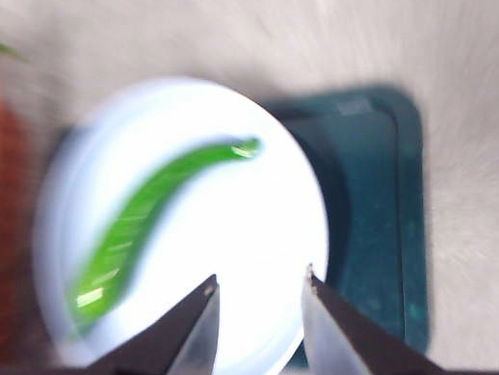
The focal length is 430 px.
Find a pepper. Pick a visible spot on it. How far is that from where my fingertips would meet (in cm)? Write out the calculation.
Where the fingertips would meet: at (265, 305), depth ≈ 12.3 cm
Pepper: at (148, 212), depth ≈ 27.6 cm
Forward = object depth - fingertip depth = 27.6 - 12.3 = 15.3 cm
Right of the fingertips ≈ -7.3 cm
Down from the fingertips ≈ -2.2 cm
Straight-line distance = √(forward² + right² + down²) = √(15.3² + (-7.3)² + (-2.2)²) = 17.1 cm
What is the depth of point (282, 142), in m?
0.249
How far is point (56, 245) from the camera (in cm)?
29.6
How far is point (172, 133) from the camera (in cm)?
28.0
